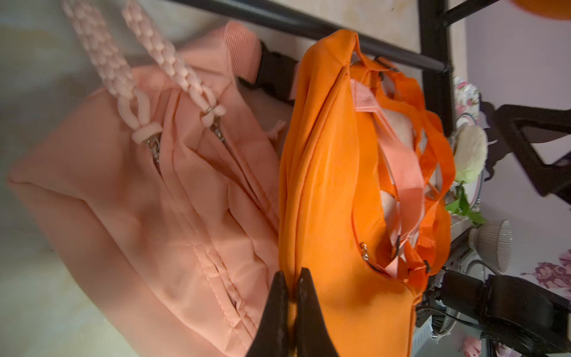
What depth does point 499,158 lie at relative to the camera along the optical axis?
0.546 m

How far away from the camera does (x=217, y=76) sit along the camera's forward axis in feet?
0.446

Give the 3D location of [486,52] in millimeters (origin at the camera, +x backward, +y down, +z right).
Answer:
(-538, -302, 540)

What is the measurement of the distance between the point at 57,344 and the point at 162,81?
16.3 centimetres

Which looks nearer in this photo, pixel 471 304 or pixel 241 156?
pixel 241 156

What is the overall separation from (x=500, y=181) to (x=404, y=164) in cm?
50.7

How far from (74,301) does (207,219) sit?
0.307 feet

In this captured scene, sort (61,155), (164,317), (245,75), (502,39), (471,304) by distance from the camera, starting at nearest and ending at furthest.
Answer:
1. (61,155)
2. (164,317)
3. (245,75)
4. (471,304)
5. (502,39)

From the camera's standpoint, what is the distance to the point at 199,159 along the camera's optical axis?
12.1cm

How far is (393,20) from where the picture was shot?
1.052 feet

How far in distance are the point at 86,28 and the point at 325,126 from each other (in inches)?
5.27

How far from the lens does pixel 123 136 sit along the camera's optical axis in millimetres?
109

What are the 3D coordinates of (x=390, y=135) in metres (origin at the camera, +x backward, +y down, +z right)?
(-0.255, -0.043, 0.131)

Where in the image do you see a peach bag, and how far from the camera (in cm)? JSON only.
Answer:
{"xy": [154, 201], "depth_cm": 11.6}

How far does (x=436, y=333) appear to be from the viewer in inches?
15.05

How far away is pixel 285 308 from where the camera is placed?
0.235 ft

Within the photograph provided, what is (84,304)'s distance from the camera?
0.127 m

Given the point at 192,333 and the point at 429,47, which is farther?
the point at 429,47
